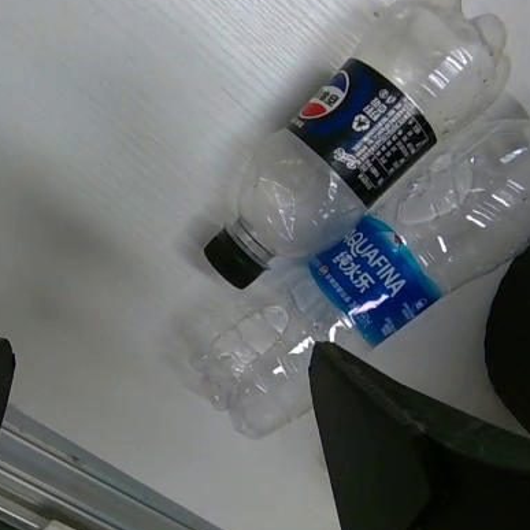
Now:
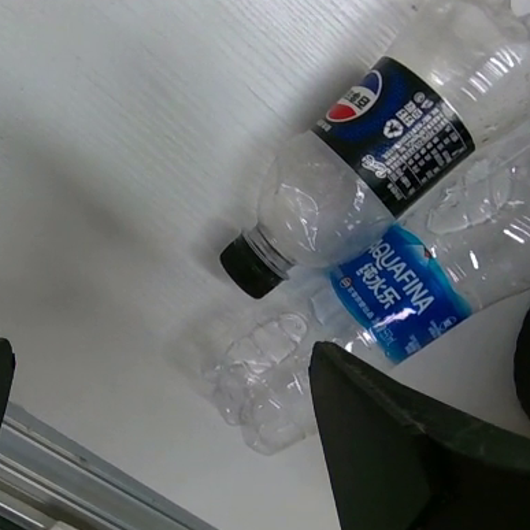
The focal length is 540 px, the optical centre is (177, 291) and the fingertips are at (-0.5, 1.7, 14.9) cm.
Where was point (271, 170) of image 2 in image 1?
[250, 167]
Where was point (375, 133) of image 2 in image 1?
[345, 127]
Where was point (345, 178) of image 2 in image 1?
[319, 171]
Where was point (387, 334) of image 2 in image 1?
[364, 317]
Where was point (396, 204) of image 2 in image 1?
[367, 193]
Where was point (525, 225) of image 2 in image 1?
[486, 210]
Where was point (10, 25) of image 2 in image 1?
out of view
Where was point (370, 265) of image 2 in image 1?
[345, 252]
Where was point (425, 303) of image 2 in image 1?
[397, 286]
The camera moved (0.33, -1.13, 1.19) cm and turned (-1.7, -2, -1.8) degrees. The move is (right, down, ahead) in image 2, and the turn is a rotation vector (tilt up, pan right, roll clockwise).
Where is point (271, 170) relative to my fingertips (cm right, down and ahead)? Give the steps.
In image 1: (250, 167)
Lens distortion: small
Without the rotation = (250, 167) rotated by (1.7, 2, 1.8) degrees = (274, 152)
Disparity in y = 152 - 170 = -18 px
Pixels from centre = 152 - 291 = -139 px
Depth = (focal length * move down - pixels from centre * move ahead) / disparity = (540 * (-1.13) - (-139) * 1.19) / (-18) = (-610.2 - (-165.41)) / (-18) = -444.79 / (-18) = 24.7 cm
Right of the camera = (x - centre x) * depth / focal length = (271 - 177) * 24.7 / 540 = 4.3 cm
Down from the camera = (y - centre y) * depth / focal length = (170 - 291) * 24.7 / 540 = -5.5 cm
From the fingertips = (right, down, depth) - fingertips = (4.3, -5.5, 24.7) - (-0.5, 1.7, 14.9) = (4.8, -7.2, 9.8) cm
Is that point where the fingertips would close? no
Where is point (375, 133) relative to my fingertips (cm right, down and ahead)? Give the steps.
In image 1: (345, 127)
Lens distortion: small
Without the rotation = (345, 127) rotated by (1.7, 2, 1.8) degrees = (373, 113)
Disparity in y = 113 - 133 = -20 px
Pixels from centre = 113 - 291 = -178 px
Depth = (focal length * move down - pixels from centre * move ahead) / disparity = (540 * (-1.13) - (-178) * 1.19) / (-20) = (-610.2 - (-211.82)) / (-20) = -398.38 / (-20) = 19.9 cm
Right of the camera = (x - centre x) * depth / focal length = (375 - 177) * 19.9 / 540 = 7.3 cm
Down from the camera = (y - centre y) * depth / focal length = (133 - 291) * 19.9 / 540 = -5.8 cm
From the fingertips = (right, down, depth) - fingertips = (7.3, -5.8, 19.9) - (-0.5, 1.7, 14.9) = (7.8, -7.5, 5.0) cm
Is that point where the fingertips would close? no
